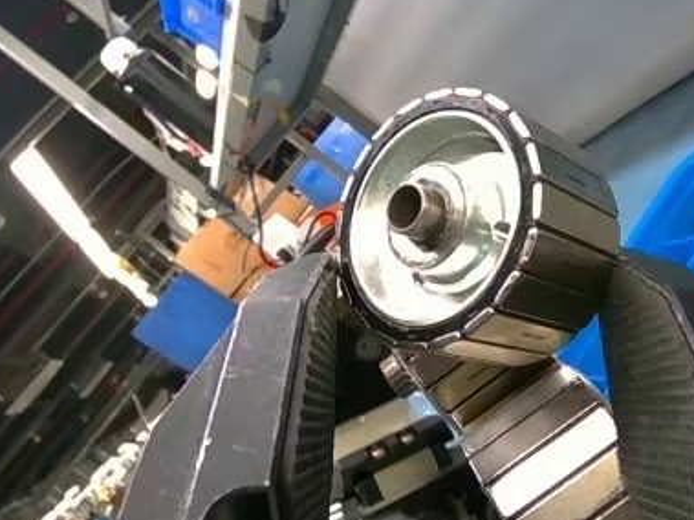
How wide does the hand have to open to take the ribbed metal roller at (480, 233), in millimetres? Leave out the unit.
43
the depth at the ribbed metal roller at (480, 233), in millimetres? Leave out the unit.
98
